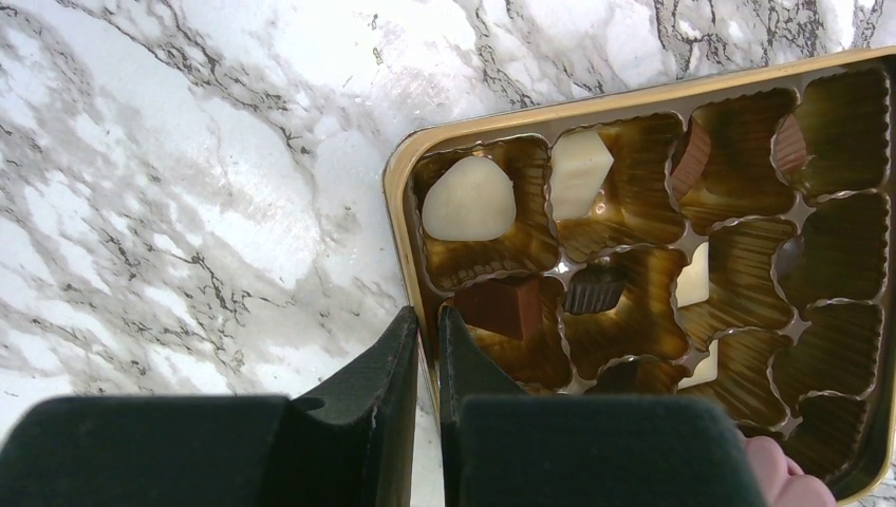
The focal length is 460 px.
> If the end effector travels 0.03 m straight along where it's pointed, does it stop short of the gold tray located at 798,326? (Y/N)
N
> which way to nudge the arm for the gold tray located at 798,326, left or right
right
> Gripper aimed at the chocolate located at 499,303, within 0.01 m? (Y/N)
N
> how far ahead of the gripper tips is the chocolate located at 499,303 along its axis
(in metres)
about 0.013 m
